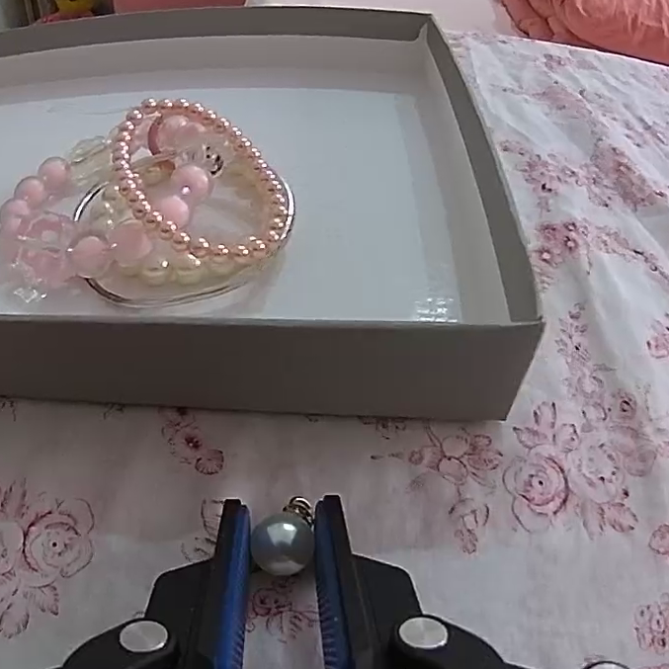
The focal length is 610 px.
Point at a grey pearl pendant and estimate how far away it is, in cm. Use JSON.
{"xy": [281, 542], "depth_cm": 11.6}
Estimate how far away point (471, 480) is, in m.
0.13
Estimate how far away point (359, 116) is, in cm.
23.8
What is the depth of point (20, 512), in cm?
13.1
